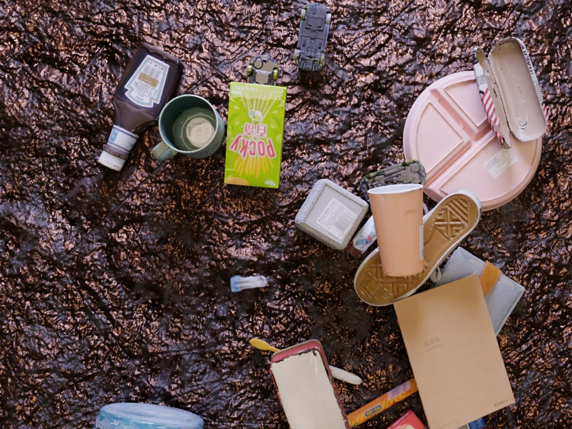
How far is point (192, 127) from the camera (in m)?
0.814
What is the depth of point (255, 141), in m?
0.870
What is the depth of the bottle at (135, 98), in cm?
88.2
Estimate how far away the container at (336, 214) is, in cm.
86.5
